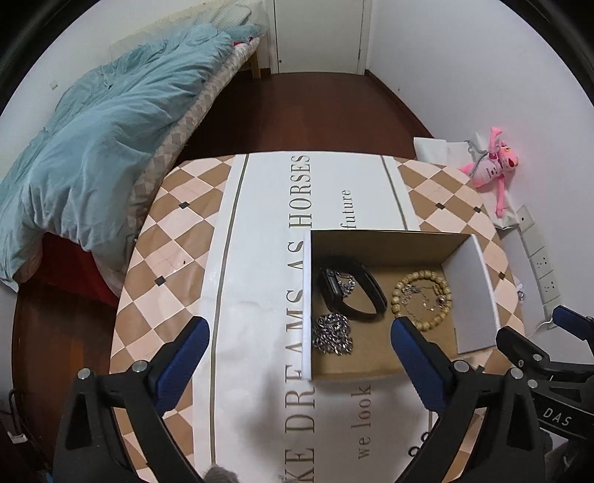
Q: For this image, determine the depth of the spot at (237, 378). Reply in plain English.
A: Seen from the camera, the spot at (237, 378) lies at a depth of 19.4 centimetres.
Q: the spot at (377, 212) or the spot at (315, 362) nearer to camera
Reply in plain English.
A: Looking at the spot at (377, 212) and the spot at (315, 362), what sits nearer the lens is the spot at (315, 362).
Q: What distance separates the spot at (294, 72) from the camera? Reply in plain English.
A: The spot at (294, 72) has a depth from the camera of 174.8 centimetres.
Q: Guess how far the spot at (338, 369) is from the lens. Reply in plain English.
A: Measured from the camera, the spot at (338, 369) is 19.8 centimetres away.
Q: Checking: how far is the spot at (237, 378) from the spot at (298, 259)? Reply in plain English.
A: Straight-line distance, the spot at (237, 378) to the spot at (298, 259): 14.5 centimetres.
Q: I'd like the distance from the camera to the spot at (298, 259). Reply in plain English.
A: The estimated depth of the spot at (298, 259) from the camera is 25.7 centimetres.
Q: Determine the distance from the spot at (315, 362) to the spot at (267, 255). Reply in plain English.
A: The 3D distance between the spot at (315, 362) and the spot at (267, 255) comes to 12.9 centimetres.
